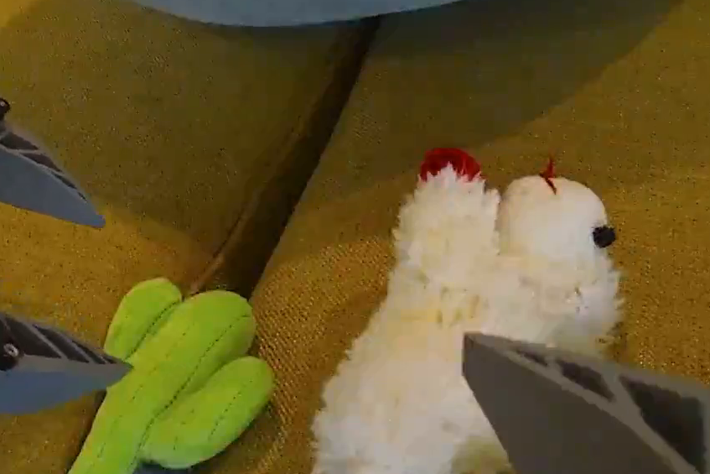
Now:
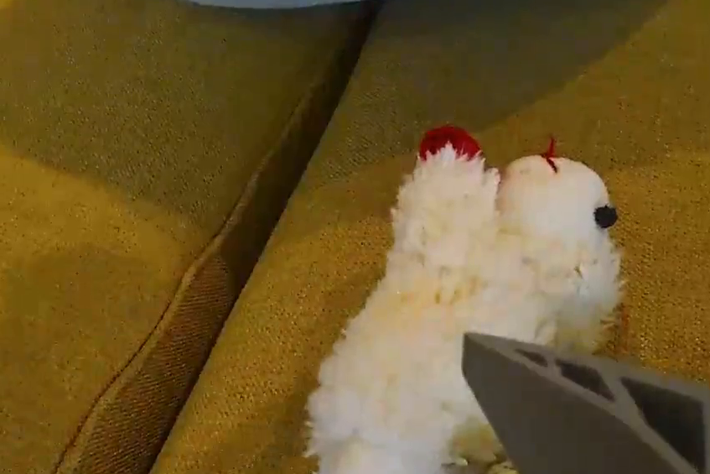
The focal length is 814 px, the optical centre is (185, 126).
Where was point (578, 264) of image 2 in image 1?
[578, 284]
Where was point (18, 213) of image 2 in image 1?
[22, 231]
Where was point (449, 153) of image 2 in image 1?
[450, 173]
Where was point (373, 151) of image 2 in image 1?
[374, 170]
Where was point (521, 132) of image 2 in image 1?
[520, 151]
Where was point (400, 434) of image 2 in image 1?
[404, 455]
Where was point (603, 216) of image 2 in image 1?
[602, 236]
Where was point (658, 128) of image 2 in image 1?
[655, 146]
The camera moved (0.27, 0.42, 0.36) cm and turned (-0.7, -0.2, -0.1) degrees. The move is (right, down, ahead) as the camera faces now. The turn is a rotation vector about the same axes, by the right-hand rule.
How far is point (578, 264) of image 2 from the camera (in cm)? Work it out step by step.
In image 1: (578, 284)
Lens distortion: too large to triangulate
Depth by eye ≈ 26.1 cm
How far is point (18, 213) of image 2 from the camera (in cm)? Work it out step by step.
In image 1: (22, 231)
Lens distortion: small
Corrected for the turn = (22, 231) rotated by (0.7, 0.2, 0.1) degrees = (25, 221)
Disparity in y = 221 − 213 = 8 px, too small to triangulate
Depth by eye ≈ 41.8 cm
